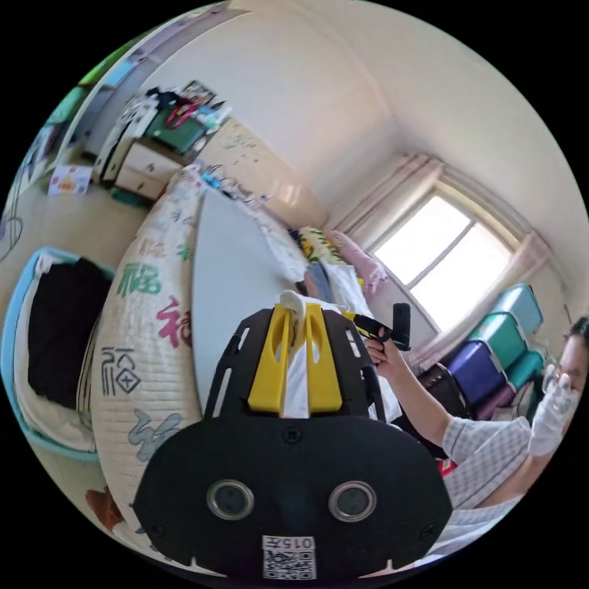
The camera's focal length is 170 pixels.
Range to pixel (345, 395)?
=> 0.06 metres
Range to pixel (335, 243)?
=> 1.99 metres
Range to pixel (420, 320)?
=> 1.68 metres
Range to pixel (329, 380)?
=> 0.07 metres
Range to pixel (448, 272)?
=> 1.69 metres
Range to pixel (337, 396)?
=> 0.06 metres
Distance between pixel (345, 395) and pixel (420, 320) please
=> 2.15 metres
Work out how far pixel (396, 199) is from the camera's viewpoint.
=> 1.99 metres
